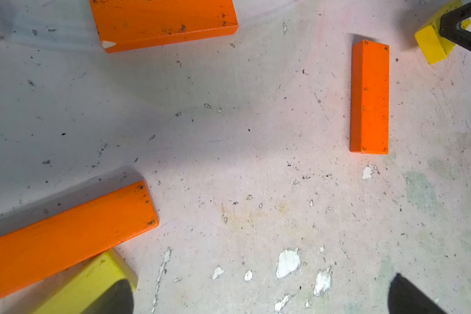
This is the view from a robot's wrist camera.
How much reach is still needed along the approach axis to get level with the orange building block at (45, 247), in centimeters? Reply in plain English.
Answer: The fingertips would draw even with the orange building block at (45, 247) after a forward move of 4.2 centimeters.
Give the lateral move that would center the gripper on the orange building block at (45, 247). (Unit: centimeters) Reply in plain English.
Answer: The TCP must translate sideways to align with the orange building block at (45, 247), by 11.8 centimeters left.
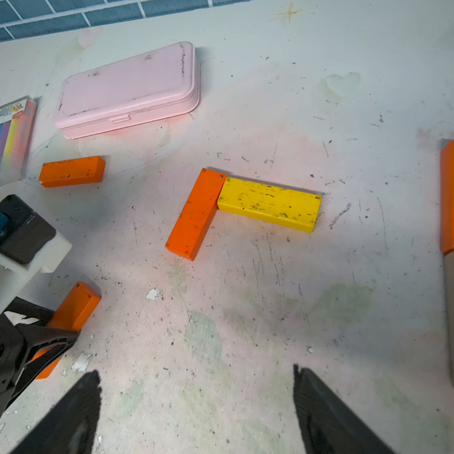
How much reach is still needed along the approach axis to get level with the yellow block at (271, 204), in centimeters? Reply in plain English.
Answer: The fingertips would draw even with the yellow block at (271, 204) after a forward move of 16.2 centimeters.
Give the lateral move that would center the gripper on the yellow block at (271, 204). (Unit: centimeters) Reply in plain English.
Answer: The TCP must translate sideways to align with the yellow block at (271, 204), by 7.3 centimeters right.
